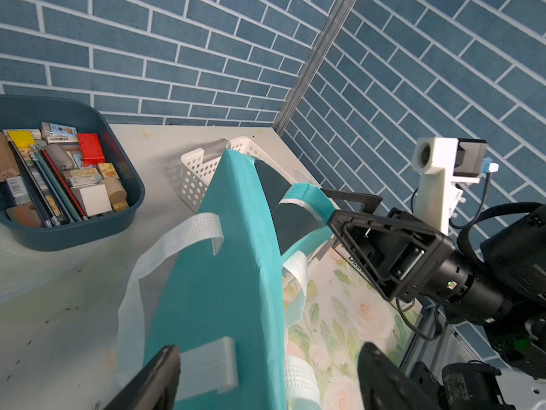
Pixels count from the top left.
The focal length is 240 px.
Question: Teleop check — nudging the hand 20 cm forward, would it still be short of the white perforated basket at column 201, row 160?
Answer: yep

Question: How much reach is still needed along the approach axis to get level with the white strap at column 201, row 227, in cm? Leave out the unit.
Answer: 9.8

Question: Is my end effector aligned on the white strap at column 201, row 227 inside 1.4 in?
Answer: nope

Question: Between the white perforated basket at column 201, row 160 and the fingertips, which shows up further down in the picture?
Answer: the fingertips

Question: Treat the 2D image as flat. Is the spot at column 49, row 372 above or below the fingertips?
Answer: below

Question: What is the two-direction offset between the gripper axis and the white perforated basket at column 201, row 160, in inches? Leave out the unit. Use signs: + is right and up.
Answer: (-5.3, -1.7)

